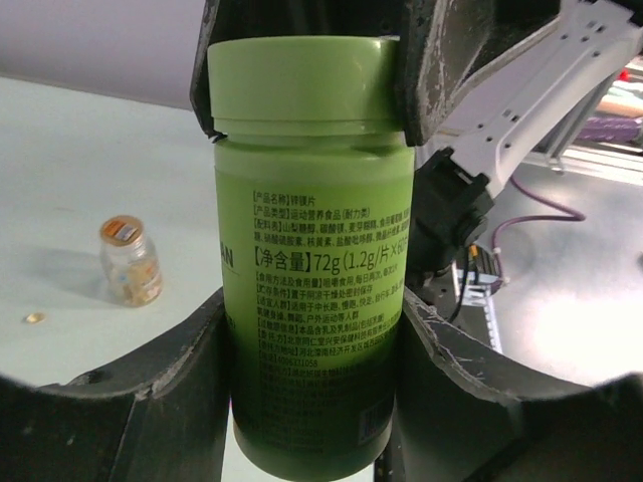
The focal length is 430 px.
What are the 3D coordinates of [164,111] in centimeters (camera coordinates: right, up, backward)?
(-24.5, 20.2, -67.4)

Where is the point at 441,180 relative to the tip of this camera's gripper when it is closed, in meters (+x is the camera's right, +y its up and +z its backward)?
(0.122, 0.081, -0.287)

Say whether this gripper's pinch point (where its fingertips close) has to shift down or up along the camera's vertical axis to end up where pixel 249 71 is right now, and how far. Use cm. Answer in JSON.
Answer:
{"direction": "up", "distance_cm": 5.4}

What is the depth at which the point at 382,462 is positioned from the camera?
38.7 cm

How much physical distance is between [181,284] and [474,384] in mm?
446

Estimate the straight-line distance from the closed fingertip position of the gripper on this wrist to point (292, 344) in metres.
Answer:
0.046

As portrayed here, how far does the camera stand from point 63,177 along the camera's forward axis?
0.553 m

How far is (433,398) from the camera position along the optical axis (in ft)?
0.275

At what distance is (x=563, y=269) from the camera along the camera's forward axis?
22.68 inches

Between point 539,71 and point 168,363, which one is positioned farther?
point 539,71

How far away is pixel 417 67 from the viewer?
79mm

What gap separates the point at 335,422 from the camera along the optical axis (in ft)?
0.362

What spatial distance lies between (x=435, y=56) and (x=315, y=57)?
23 millimetres

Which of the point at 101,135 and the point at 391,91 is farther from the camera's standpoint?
the point at 101,135

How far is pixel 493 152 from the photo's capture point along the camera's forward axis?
0.413 meters

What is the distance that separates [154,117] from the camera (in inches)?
25.99

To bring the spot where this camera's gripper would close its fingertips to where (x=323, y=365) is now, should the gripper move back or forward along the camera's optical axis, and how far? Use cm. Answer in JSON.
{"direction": "back", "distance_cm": 4.4}

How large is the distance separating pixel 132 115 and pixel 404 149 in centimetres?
65.7

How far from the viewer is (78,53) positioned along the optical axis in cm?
71.9

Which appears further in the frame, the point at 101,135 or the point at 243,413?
the point at 101,135

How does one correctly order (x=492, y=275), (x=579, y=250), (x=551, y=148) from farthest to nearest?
(x=551, y=148) → (x=579, y=250) → (x=492, y=275)

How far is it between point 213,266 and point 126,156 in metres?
0.229

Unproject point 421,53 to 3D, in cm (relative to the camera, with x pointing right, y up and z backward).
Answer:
(1.8, 3.5, -7.9)

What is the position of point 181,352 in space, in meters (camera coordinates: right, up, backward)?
(-0.028, -0.023, -0.087)

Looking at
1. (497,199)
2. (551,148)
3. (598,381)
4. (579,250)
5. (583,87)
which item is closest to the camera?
(583,87)

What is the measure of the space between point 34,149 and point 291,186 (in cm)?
62.7
